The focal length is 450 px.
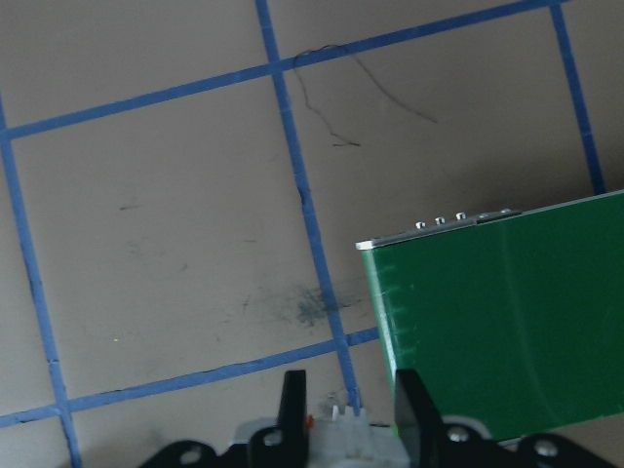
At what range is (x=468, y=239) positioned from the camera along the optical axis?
0.311 m

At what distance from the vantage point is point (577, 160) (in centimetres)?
38.0

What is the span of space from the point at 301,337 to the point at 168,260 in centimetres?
13.1

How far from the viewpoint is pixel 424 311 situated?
1.025ft

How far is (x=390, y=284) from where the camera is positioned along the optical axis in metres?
0.312

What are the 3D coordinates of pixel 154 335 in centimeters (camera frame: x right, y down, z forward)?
(-13.9, 8.9, 38.3)

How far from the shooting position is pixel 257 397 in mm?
383

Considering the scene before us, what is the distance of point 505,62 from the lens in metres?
0.381

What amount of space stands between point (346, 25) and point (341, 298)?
9.13 inches

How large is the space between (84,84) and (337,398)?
0.344m

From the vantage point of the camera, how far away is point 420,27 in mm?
382

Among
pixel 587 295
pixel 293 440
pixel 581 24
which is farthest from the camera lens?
pixel 581 24

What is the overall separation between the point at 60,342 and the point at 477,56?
1.412 ft

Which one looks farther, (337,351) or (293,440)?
(337,351)

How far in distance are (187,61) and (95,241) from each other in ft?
0.565

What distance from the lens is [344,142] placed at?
38.2 centimetres

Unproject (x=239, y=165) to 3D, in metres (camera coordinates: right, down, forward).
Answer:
(-0.066, -0.056, 0.383)

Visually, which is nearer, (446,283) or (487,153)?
(446,283)

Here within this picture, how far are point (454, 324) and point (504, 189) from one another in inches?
5.36

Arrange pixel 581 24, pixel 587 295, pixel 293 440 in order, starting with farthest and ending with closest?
pixel 581 24 > pixel 587 295 > pixel 293 440

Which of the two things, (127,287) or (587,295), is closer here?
(587,295)

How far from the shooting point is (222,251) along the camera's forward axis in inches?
15.08

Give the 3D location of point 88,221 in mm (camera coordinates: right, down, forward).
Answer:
(-196, -8, 384)
